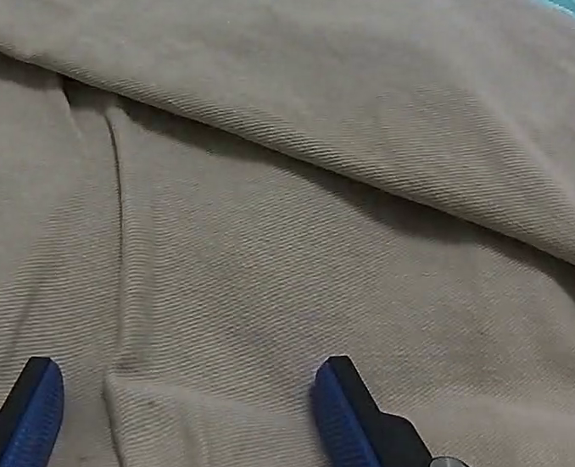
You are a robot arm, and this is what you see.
Estimate the distance that separates the spot at pixel <539, 176> and the spot at pixel <429, 235>.
[A] 4.0 cm
[B] 2.2 cm

A

Which is the far one, the spot at pixel <402, 65> or the spot at pixel <24, 427>?
[A] the spot at pixel <402, 65>
[B] the spot at pixel <24, 427>

A

What's the distance from my viewpoint to the spot at pixel <366, 224>?
[A] 104.1 cm
[B] 53.0 cm
[C] 13.7 cm
[D] 27.0 cm

C

Can you tell how far the spot at pixel <82, 197> is from the camera?
[A] 6.4 cm
[B] 13.1 cm
[C] 54.3 cm
[D] 26.6 cm

B

need distance the spot at pixel <24, 427> to the spot at pixel <366, 224>
[A] 4.8 cm
[B] 9.6 cm

B

How far from the camera would you say the spot at pixel <429, 235> is?
[A] 6.4 cm
[B] 13.8 cm

B

